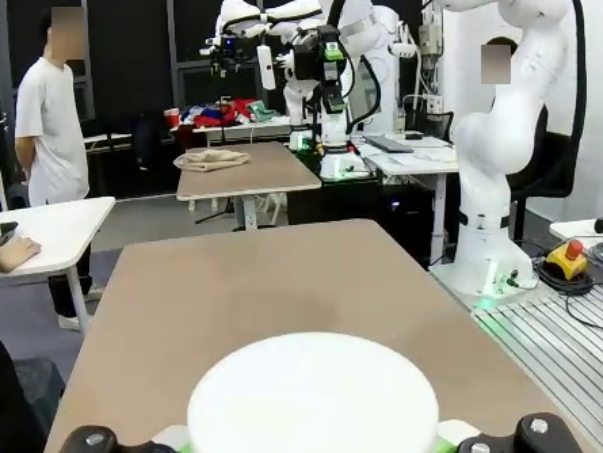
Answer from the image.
I want to know how far pixel [405, 152] is from the camera.
(A) 138.9 centimetres
(B) 245.1 centimetres
Answer: (B) 245.1 centimetres
Pixel [42, 338] and pixel [96, 339]: distance?
(A) 202.6 centimetres
(B) 97.0 centimetres
Answer: (A) 202.6 centimetres
I'd like the distance from the camera to pixel [118, 373].
(A) 109.5 centimetres
(B) 34.4 centimetres
(C) 61.4 centimetres
(D) 19.2 centimetres
Answer: (C) 61.4 centimetres
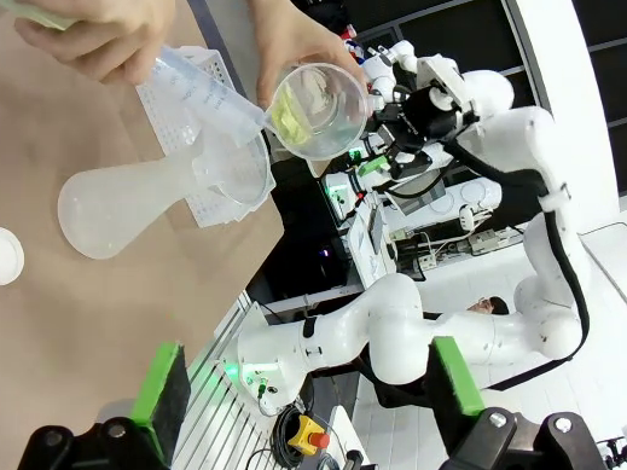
I want to know how far pixel [343, 23] is from the camera.
(A) 389.2 centimetres
(B) 707.8 centimetres
(C) 1287.1 centimetres
Answer: (A) 389.2 centimetres
Pixel [75, 350] and pixel [282, 297]: distance?
(A) 231.5 centimetres
(B) 111.6 centimetres
Answer: (A) 231.5 centimetres
I'd like the distance from the camera to pixel [197, 284].
(A) 14.5 centimetres
(B) 30.4 centimetres
(C) 63.9 centimetres
Answer: (C) 63.9 centimetres
